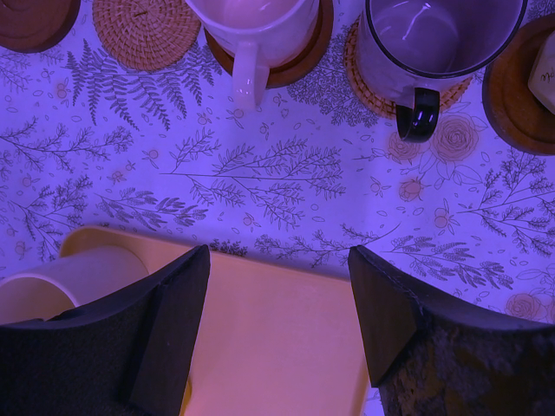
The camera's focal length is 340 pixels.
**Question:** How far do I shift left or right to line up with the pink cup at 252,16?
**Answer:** left 0.9 in

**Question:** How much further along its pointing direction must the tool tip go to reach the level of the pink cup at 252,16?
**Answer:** 8.6 in

